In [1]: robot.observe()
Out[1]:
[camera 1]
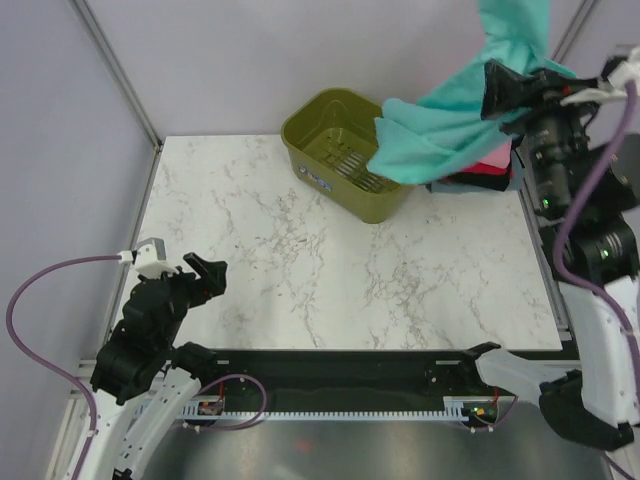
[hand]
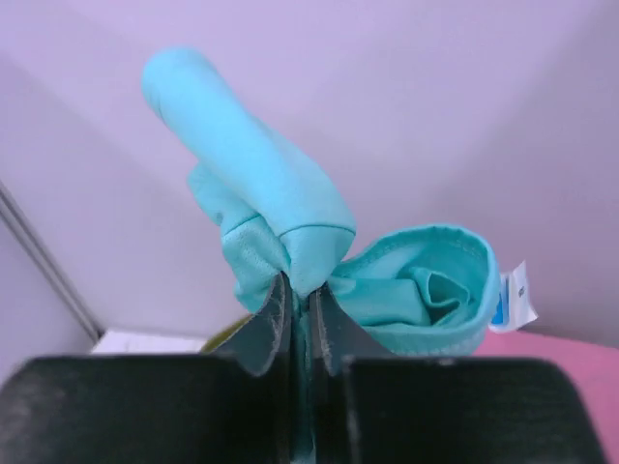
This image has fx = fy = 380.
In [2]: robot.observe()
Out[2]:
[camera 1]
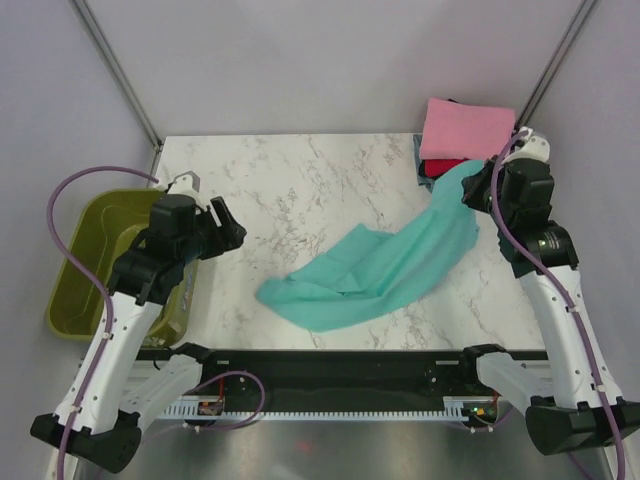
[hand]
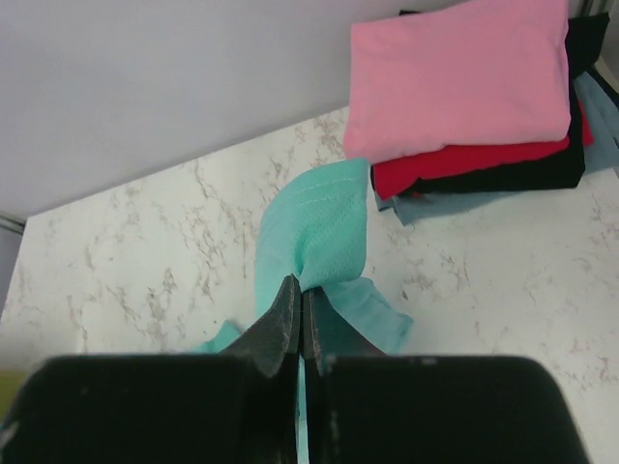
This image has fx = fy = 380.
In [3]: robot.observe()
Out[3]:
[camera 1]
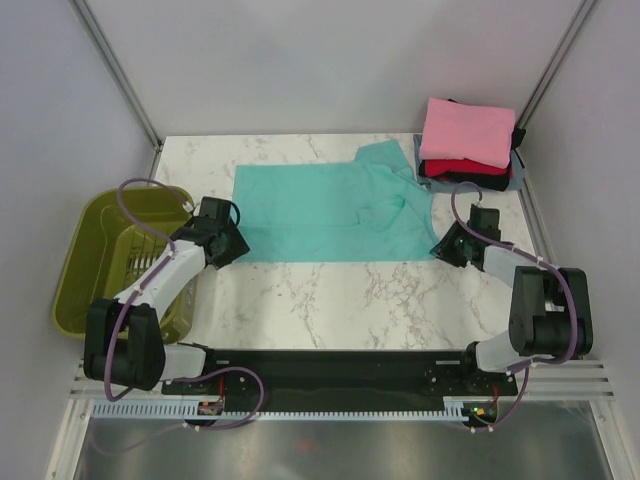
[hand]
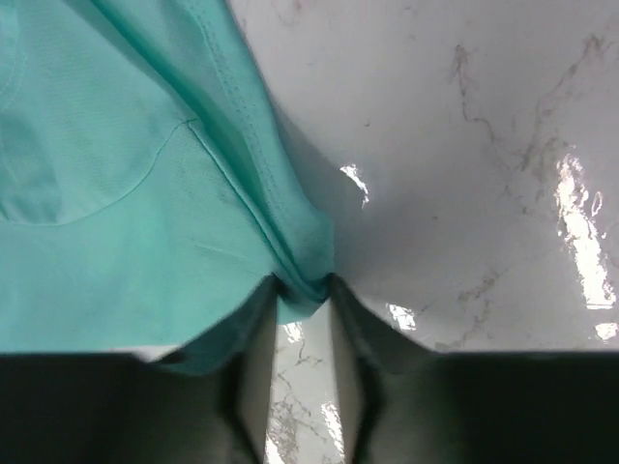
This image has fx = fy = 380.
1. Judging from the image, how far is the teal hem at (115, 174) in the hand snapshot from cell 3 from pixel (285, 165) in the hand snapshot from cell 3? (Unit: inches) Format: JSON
{"result_in": 3.5}
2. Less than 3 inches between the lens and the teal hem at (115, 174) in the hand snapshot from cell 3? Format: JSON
{"result": false}
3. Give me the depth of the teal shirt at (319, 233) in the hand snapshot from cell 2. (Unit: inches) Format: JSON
{"result_in": 5.2}
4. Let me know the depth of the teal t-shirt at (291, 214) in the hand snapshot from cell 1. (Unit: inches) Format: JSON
{"result_in": 5.0}
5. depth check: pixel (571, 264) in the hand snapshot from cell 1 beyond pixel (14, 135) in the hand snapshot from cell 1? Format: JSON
{"result": false}
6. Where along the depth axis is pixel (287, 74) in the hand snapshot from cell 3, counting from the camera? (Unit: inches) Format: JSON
{"result_in": 5.3}
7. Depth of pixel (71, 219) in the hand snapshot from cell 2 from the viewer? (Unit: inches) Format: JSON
{"result_in": 32.4}
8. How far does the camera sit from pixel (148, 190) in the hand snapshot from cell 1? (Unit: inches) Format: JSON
{"result_in": 26.3}
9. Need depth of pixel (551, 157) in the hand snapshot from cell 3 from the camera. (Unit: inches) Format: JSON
{"result_in": 4.2}
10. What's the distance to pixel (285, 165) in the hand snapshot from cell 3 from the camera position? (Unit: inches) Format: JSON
{"result_in": 5.6}
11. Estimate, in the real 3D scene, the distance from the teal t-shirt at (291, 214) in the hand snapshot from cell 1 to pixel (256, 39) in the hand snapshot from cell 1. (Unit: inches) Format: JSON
{"result_in": 16.4}
